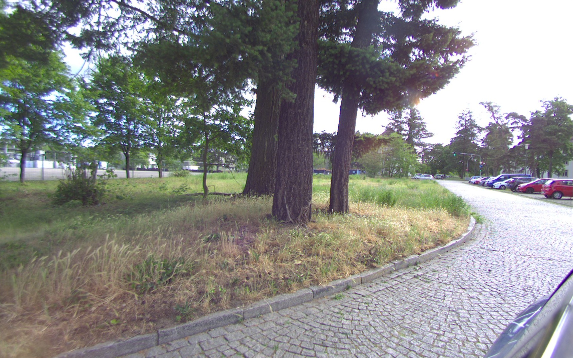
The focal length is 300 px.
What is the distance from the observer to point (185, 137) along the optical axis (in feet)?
33.8

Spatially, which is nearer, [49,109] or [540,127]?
[49,109]

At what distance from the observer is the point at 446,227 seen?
24.3 ft

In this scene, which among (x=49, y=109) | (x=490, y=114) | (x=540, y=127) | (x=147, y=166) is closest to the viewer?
(x=49, y=109)

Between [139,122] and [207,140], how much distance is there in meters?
17.2

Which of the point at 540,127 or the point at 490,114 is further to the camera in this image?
the point at 490,114

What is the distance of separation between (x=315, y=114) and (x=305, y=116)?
1.08 feet

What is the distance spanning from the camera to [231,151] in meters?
11.4

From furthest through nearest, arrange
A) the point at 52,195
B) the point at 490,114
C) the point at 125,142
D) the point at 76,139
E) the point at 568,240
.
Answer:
1. the point at 490,114
2. the point at 125,142
3. the point at 76,139
4. the point at 52,195
5. the point at 568,240

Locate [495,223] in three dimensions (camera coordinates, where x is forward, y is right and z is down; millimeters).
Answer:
(9478, 6811, 1483)

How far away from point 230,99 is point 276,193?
2117 mm

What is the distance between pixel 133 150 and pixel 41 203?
16.5m

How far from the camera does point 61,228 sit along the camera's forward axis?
5510 millimetres

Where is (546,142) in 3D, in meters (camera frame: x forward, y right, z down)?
(57.02, 50.85, -6.19)

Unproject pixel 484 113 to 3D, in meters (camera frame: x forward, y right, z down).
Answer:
(74.01, 50.42, -14.85)

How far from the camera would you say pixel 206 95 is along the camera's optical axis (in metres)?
4.08

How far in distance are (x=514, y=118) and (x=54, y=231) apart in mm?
73210

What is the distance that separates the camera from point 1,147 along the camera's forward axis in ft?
50.3

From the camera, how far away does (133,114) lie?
2198 cm

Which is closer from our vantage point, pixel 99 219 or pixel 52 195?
pixel 99 219

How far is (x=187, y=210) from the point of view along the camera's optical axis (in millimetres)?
6929

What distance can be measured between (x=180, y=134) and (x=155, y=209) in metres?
4.61

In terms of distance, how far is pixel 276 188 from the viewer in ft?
18.7
